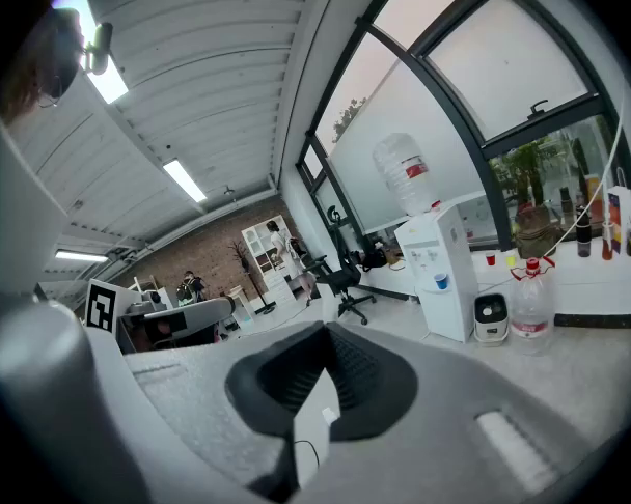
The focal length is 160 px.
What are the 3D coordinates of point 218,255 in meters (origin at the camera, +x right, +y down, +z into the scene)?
(-2.319, 0.099, 3.434)

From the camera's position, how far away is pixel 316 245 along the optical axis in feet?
10.84

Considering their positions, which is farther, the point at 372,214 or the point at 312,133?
the point at 312,133

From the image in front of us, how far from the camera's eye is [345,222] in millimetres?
2479

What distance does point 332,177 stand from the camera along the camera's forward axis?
2203mm

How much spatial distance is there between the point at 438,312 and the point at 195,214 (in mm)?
4622

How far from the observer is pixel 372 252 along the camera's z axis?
1.90m

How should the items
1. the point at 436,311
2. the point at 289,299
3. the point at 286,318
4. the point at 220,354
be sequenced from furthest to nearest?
the point at 289,299
the point at 286,318
the point at 436,311
the point at 220,354

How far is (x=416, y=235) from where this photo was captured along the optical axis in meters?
0.77

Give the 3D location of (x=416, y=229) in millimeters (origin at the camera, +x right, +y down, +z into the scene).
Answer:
(545, -118, 748)

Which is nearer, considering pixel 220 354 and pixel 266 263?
pixel 220 354

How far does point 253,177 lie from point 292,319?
311.9 centimetres

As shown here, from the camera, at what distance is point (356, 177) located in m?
1.86

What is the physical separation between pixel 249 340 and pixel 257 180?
4.08m

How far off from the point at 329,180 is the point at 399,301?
1997mm

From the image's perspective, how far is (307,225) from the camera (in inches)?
127.73

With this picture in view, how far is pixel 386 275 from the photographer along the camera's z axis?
5.370 feet

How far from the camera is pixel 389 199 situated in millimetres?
1566

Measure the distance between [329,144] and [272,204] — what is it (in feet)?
7.29

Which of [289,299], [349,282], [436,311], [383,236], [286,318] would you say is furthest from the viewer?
[289,299]

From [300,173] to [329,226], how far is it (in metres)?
1.32

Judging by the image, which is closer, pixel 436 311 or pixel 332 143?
pixel 436 311

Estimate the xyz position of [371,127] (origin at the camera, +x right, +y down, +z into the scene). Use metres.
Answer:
(0.554, -1.267, 1.270)
